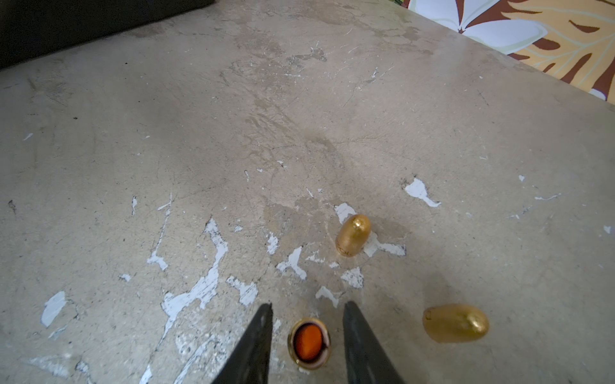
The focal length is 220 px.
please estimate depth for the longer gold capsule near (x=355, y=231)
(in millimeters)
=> around 137 mm
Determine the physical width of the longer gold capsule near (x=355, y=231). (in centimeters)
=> around 1.8 cm
